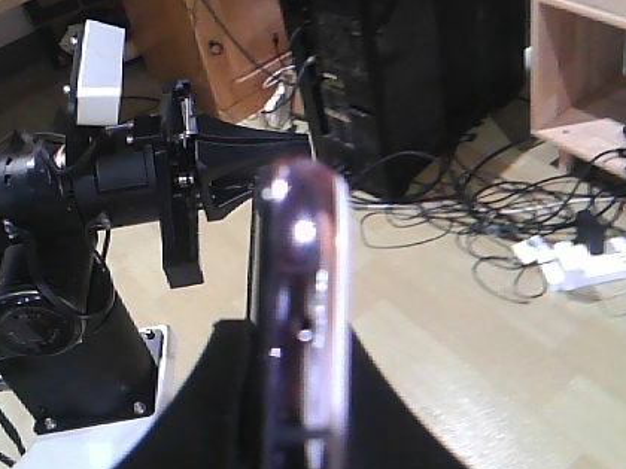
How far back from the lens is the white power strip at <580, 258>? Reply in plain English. The camera sees the white power strip at <580, 258> at a depth of 1.53 metres.
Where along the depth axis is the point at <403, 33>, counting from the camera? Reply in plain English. The distance from the camera to the point at <403, 33> is 1.56 metres.
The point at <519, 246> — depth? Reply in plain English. The point at <519, 246> sits 1.61 metres from the camera.
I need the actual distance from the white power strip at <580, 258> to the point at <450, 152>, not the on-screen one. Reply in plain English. Going straight from the white power strip at <580, 258> to the point at <450, 152> covers 0.47 metres.
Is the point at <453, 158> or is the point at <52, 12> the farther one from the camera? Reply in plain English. Of the point at <453, 158> and the point at <52, 12>, the one with the larger depth is the point at <52, 12>.
